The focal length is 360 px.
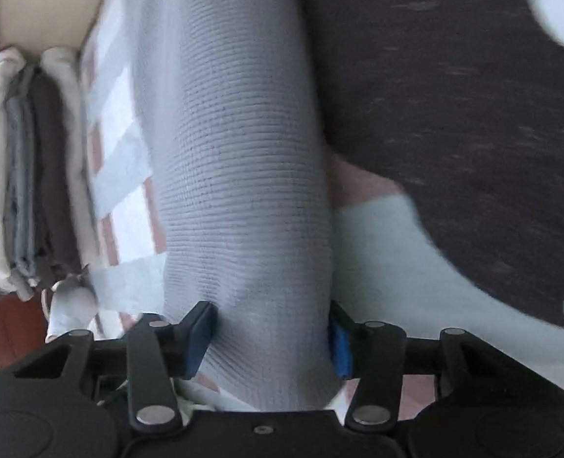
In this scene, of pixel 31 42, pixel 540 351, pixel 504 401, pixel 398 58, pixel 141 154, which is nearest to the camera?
pixel 504 401

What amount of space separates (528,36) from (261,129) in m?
0.10

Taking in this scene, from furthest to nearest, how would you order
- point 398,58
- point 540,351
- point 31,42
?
1. point 31,42
2. point 398,58
3. point 540,351

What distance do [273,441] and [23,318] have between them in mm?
872

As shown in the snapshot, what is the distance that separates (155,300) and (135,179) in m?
0.12

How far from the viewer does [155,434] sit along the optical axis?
0.173ft

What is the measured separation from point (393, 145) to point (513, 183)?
2.03 inches

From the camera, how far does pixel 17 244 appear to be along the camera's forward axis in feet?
1.35

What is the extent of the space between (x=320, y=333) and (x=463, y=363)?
2.22 inches

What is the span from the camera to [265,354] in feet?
0.40

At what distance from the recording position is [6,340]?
634 millimetres

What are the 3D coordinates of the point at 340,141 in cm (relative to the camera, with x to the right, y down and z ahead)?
(2.6, -3.8, 15.7)

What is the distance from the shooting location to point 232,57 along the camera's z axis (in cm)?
12.6

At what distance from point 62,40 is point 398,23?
1.956ft

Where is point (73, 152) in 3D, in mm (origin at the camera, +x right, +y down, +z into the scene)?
(-327, -121, 500)

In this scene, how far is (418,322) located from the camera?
0.14 meters

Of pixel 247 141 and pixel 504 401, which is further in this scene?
pixel 247 141

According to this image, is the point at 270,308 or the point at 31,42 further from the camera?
the point at 31,42

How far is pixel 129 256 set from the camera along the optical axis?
0.38 meters

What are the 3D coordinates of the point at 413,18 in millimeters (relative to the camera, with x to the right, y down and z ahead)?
(50, -78, 113)

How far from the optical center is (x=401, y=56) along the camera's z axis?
123mm

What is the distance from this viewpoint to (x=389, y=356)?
0.268ft

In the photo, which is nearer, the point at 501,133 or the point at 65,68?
the point at 501,133
